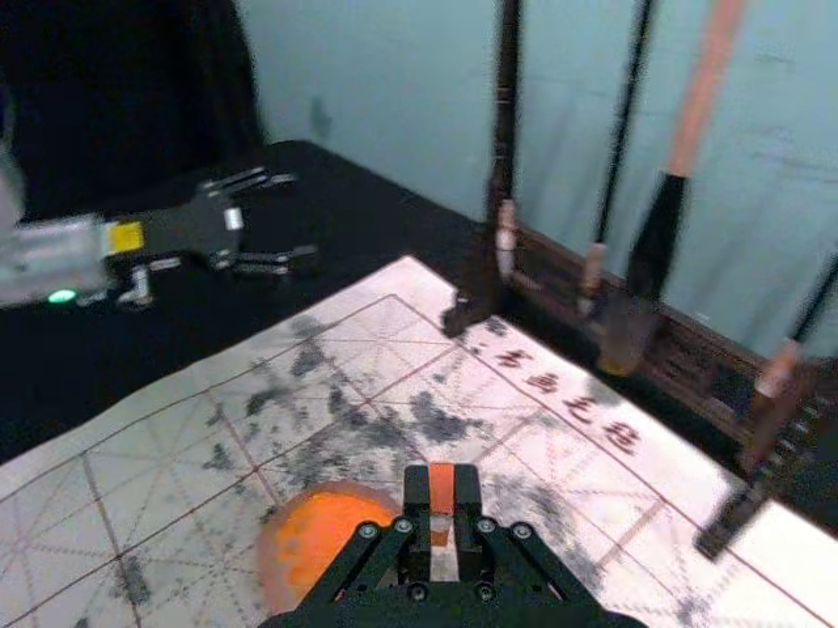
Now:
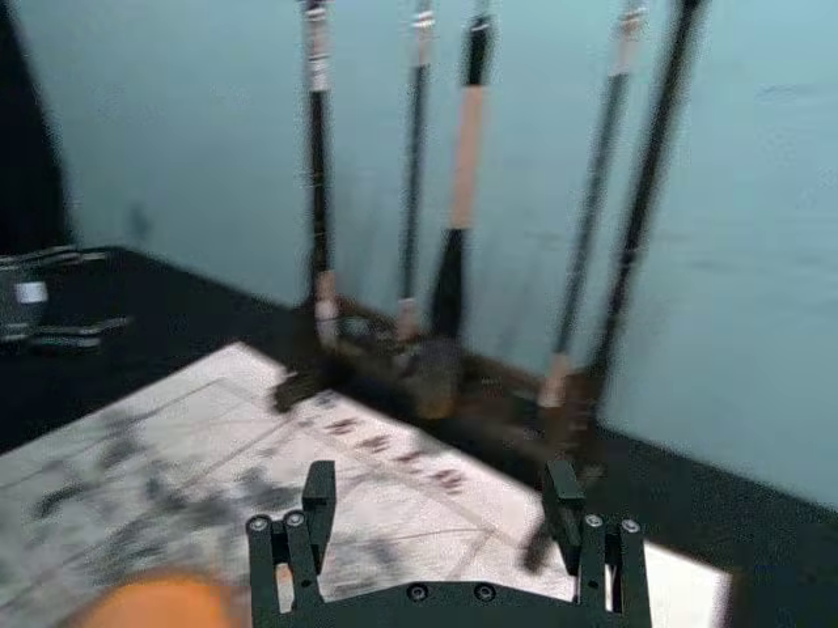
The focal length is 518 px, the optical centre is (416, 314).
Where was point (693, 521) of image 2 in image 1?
out of view
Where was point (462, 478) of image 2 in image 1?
[641, 437]
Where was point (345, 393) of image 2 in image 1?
[515, 321]
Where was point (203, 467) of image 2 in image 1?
[380, 386]
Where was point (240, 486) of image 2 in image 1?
[413, 409]
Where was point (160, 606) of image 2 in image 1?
[345, 518]
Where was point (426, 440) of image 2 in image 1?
[601, 387]
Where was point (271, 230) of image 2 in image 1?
[448, 134]
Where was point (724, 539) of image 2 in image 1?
out of view
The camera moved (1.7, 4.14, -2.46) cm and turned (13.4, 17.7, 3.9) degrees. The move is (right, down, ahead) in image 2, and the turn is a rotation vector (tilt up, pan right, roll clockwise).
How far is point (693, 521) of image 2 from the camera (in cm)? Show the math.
In image 1: out of view, so can't triangulate
Depth by eye ≈ 36.4 cm
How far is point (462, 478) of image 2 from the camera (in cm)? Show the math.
In image 1: (641, 437)
Lens distortion: small
Without the rotation = (641, 437) rotated by (-13.4, -17.7, -3.9) degrees = (490, 548)
Disparity in y = 548 - 478 = 70 px
Pixels from centre = 548 - 314 = 234 px
Depth = (focal length × move down - pixels from centre × move ahead) / disparity = (518 × 4.14 - 234 × (-2.46)) / 70 = (2144.52 - (-575.64)) / 70 = 2720.16 / 70 = 38.9 cm
